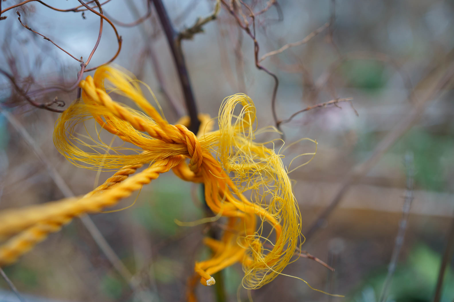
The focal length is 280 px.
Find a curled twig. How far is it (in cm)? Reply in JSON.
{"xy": [295, 43], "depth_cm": 14.6}
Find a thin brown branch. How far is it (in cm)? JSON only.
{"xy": [318, 106], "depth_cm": 12.5}
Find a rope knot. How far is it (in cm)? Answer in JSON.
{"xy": [191, 147], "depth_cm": 11.0}
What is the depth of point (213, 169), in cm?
11.7
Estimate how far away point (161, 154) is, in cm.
11.2
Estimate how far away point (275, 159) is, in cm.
11.6
